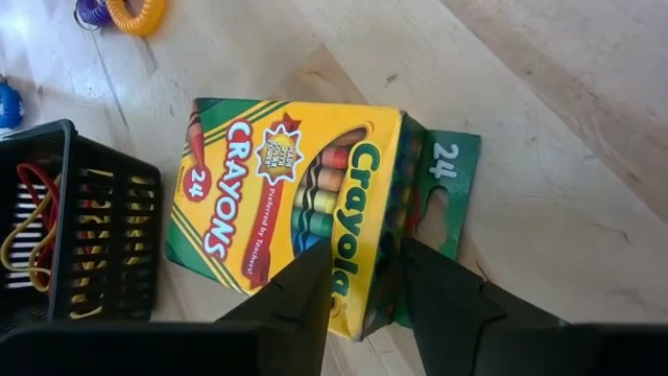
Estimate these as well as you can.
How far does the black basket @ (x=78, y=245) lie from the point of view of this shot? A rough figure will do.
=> Looks like 6 in.
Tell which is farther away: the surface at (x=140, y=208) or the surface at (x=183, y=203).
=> The surface at (x=140, y=208) is more distant.
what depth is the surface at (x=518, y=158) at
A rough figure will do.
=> Somewhere near 4 in.
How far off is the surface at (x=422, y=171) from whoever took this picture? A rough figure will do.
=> 5 in or so.
